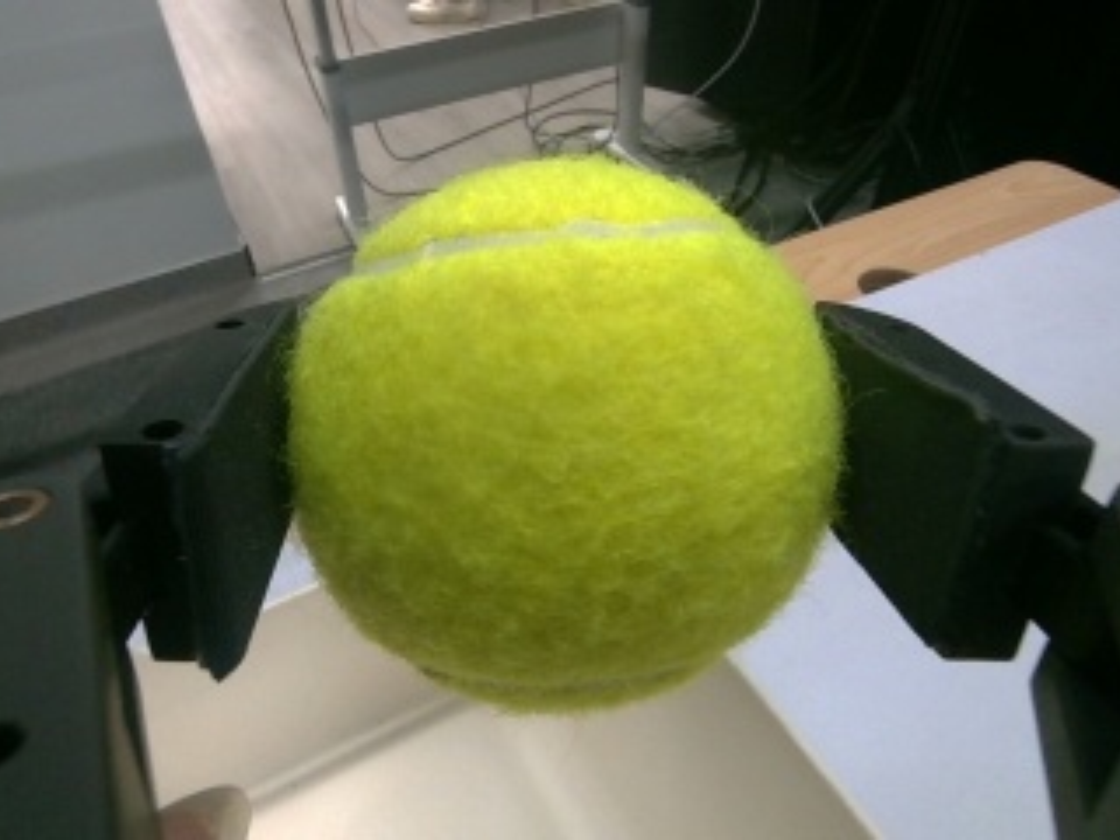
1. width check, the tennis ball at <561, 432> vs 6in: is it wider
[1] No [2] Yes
1
